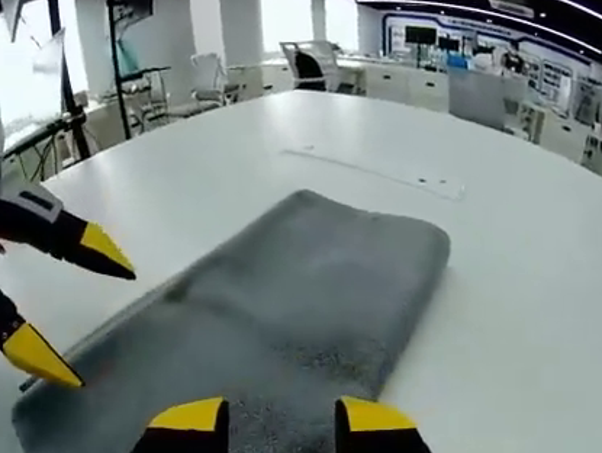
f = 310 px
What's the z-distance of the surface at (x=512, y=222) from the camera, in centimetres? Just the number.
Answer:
32.4
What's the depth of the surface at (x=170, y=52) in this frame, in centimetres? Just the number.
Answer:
393.8
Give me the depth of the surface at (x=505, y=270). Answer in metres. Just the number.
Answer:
0.252
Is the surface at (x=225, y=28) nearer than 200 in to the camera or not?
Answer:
yes
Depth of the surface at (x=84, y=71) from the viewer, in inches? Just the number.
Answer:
127.3
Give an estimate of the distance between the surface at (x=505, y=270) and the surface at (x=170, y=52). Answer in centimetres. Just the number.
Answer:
511.0
